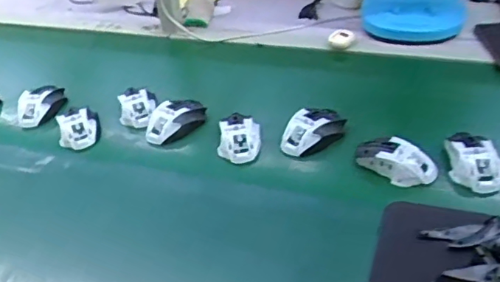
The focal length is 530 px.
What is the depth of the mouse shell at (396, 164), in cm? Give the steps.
Edge pixels: (363, 142), (433, 182)
True span ≈ 11.5 cm
Apparent span = sqrt((433 - 363)^2 + (182 - 142)^2) = 81 px
Distance = focal length * true span / apparent span = 530 * 11.5 / 81 = 75.2 cm
